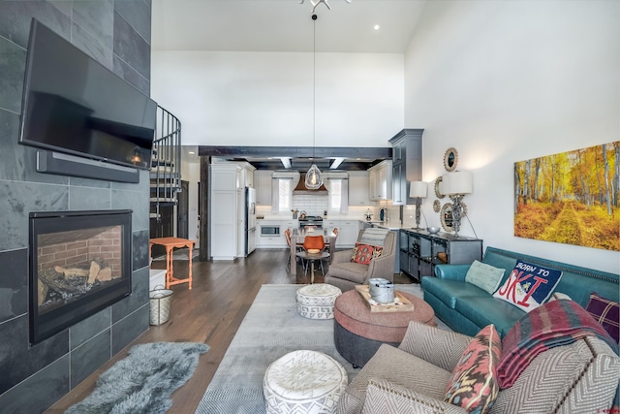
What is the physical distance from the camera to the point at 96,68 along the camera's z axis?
70.5 inches

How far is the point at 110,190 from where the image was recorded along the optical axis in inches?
81.7

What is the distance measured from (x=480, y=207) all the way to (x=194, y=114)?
228 inches

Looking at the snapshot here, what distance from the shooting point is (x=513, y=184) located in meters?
2.72

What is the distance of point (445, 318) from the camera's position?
256cm

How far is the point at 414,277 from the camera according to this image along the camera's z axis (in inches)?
169

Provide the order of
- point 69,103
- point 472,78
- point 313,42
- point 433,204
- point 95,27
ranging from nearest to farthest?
point 69,103, point 95,27, point 472,78, point 433,204, point 313,42

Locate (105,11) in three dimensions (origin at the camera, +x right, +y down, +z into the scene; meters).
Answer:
(-1.69, -1.61, 2.01)

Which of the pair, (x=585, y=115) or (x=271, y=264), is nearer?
(x=585, y=115)

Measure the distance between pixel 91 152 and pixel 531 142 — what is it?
3980 mm

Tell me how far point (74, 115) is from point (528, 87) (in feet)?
13.2

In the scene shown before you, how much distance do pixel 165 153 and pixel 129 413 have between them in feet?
11.6

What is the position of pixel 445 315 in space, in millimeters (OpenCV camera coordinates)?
(1416, 1137, 2559)

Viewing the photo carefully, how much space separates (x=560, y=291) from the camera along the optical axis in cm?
194

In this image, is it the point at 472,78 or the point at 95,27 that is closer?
the point at 95,27

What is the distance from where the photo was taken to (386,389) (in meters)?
0.89

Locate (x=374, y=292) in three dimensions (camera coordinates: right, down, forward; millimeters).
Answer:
(535, 709, 2029)

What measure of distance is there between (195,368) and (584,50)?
4102 millimetres

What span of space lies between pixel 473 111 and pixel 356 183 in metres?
4.41

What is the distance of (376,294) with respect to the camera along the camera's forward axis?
2.01 meters

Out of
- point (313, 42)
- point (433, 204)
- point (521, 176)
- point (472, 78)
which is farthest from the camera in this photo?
point (313, 42)

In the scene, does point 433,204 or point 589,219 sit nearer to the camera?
point 589,219

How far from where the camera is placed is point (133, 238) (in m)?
2.32
